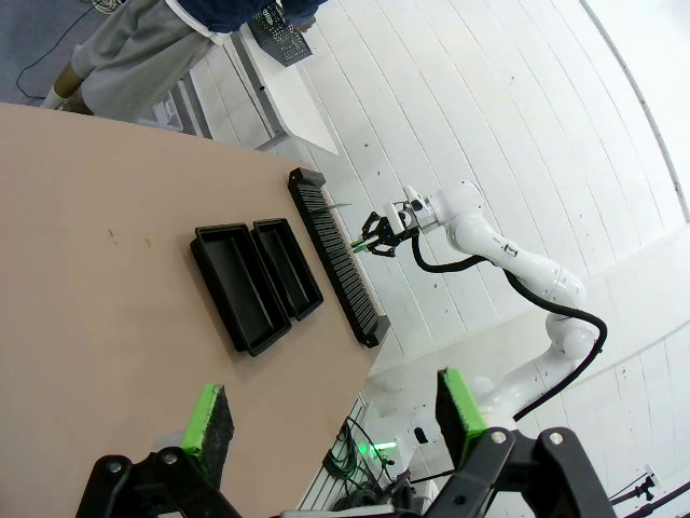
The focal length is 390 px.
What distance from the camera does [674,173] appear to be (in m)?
1.587

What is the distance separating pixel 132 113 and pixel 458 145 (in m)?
1.571

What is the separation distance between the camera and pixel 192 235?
0.532m

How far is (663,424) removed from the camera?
1.735m

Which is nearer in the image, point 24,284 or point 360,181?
point 24,284

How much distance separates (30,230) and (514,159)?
2.057 meters

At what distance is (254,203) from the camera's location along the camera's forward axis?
753 millimetres

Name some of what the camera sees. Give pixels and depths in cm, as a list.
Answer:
- trays [239, 286]: 58.9 cm
- rack [334, 254]: 98.9 cm

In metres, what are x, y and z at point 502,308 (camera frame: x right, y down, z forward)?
(0.863, 0.239, 1.990)

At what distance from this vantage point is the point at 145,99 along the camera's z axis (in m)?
1.113

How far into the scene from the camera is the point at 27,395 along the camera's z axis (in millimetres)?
227

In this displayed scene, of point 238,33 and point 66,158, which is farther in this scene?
point 238,33

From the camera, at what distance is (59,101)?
3.583 ft

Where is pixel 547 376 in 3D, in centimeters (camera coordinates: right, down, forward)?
(51.2, 28.2, 86.4)

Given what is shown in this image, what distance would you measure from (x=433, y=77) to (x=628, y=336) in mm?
1824

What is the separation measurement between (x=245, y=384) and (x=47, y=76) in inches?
71.22

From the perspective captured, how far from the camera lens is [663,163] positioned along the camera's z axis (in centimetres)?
160.4

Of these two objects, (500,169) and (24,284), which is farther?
(500,169)
